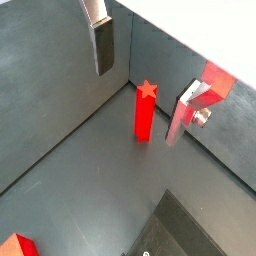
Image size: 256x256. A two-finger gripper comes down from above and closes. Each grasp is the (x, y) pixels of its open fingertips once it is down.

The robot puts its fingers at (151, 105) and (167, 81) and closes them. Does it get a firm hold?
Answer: No

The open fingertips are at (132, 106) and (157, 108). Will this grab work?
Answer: Yes

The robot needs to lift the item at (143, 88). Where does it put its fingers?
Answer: [[129, 102], [160, 107]]

